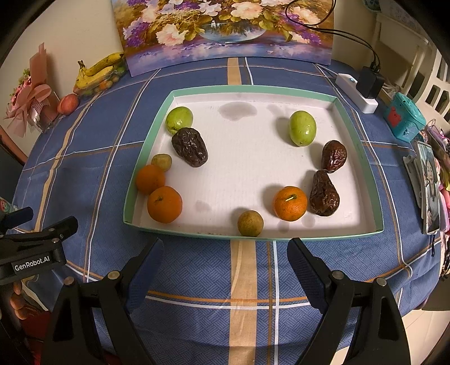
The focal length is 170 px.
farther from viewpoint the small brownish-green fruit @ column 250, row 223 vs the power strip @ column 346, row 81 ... The power strip
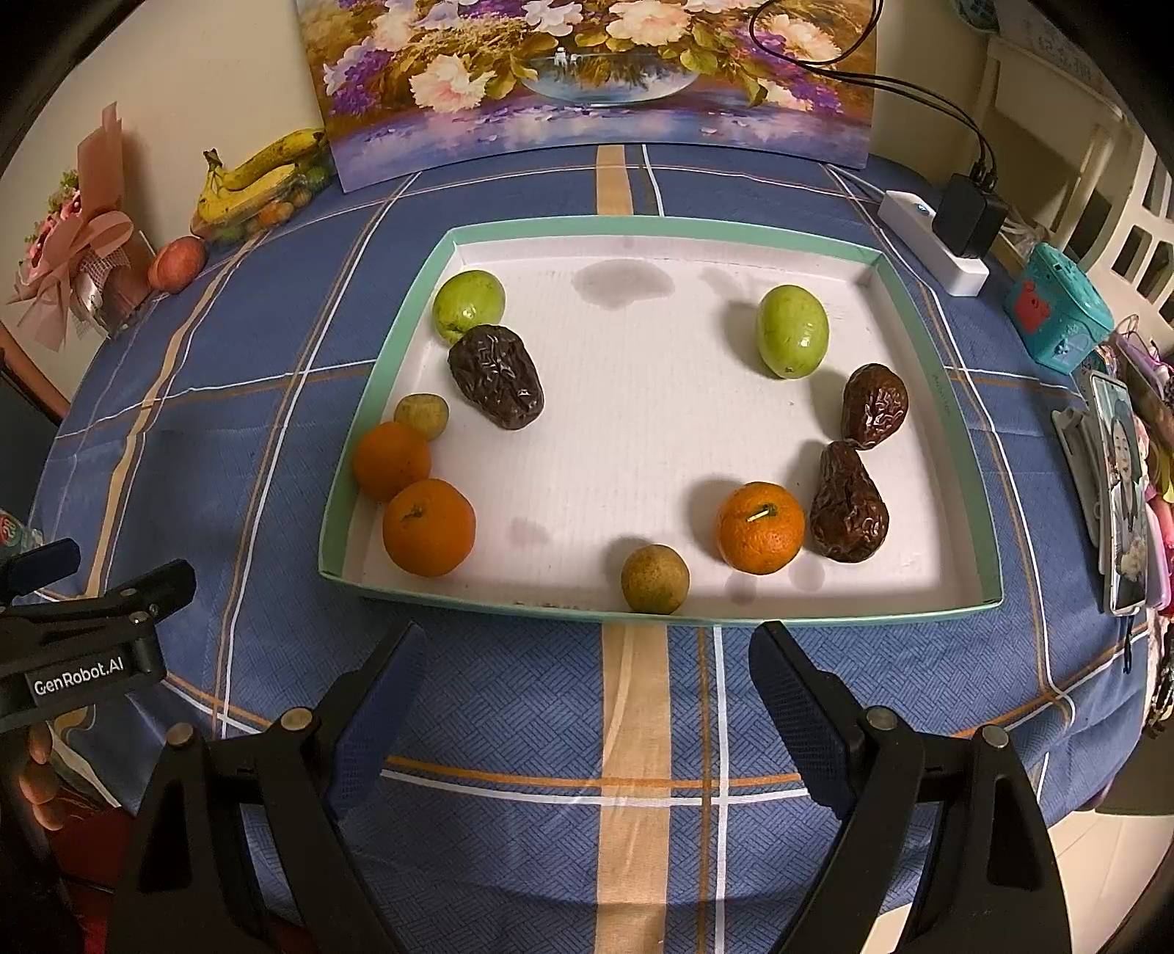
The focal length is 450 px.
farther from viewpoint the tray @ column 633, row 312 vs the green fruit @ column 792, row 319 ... The tray
